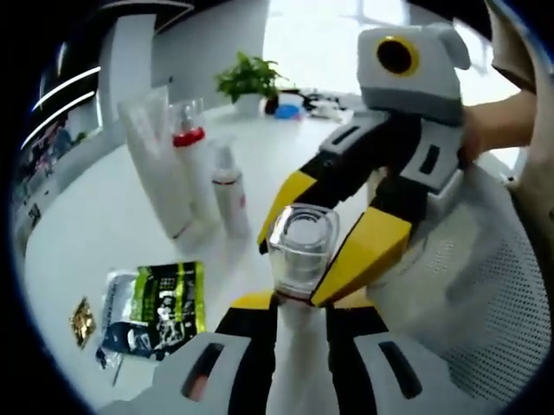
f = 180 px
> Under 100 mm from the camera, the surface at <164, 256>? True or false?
False
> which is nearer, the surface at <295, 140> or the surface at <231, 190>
The surface at <231, 190>
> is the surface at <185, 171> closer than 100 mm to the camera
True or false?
False
